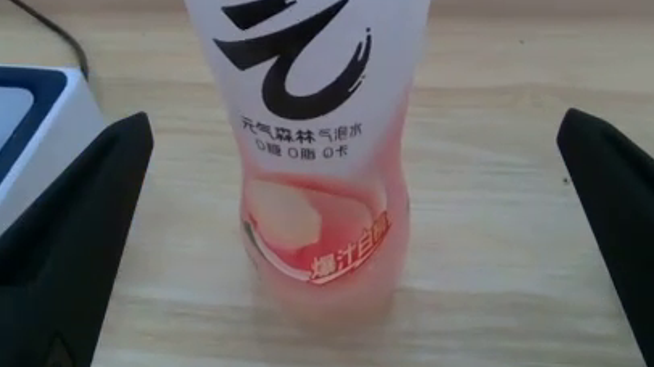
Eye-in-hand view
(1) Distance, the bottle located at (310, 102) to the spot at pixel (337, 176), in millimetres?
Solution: 31 mm
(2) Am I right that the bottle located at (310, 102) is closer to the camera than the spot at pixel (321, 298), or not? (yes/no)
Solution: Yes
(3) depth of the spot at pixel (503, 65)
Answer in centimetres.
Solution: 34.3 cm
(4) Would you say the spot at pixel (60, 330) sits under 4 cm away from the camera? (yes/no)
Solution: No
